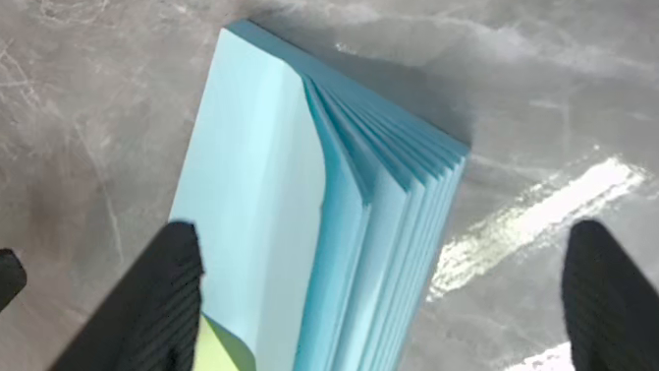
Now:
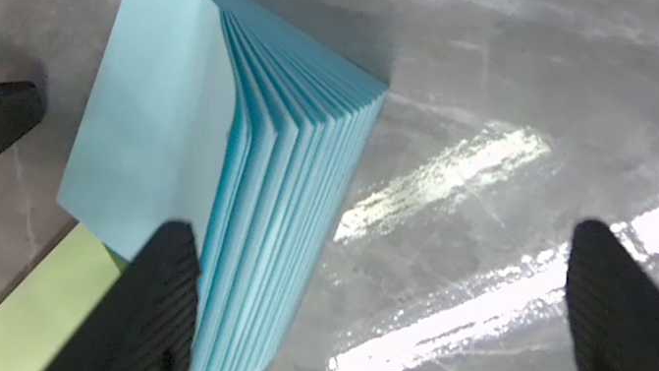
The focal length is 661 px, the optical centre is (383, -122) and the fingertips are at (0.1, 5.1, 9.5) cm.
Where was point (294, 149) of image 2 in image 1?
[381, 214]
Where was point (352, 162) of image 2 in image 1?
[439, 227]
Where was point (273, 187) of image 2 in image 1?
[364, 254]
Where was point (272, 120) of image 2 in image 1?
[359, 186]
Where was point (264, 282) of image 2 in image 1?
[361, 351]
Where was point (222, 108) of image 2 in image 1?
[310, 175]
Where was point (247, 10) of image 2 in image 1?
[328, 77]
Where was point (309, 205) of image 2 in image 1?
[401, 271]
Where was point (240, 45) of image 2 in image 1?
[322, 112]
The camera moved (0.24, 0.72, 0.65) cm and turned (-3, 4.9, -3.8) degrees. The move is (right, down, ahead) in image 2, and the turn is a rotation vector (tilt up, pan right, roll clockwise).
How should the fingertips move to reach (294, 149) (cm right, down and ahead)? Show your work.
In image 1: (381, 214)
Lens distortion: small, but non-square pixels can throw off triangulation
Depth by eye ≈ 14.9 cm
Right of the camera ≈ -2.0 cm
Down from the camera ≈ 5.7 cm
From the fingertips = (right, down, depth) - fingertips = (-2.0, 5.7, 14.9) - (0.1, 5.1, 9.5) = (-2.1, 0.6, 5.4) cm
Between the fingers? no
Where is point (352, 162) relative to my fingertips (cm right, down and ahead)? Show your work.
In image 1: (439, 227)
Lens distortion: small, but non-square pixels can throw off triangulation
Depth by eye ≈ 17.0 cm
Right of the camera ≈ -0.8 cm
Down from the camera ≈ 6.8 cm
From the fingertips = (right, down, depth) - fingertips = (-0.8, 6.8, 17.0) - (0.1, 5.1, 9.5) = (-0.9, 1.7, 7.5) cm
Between the fingers? no
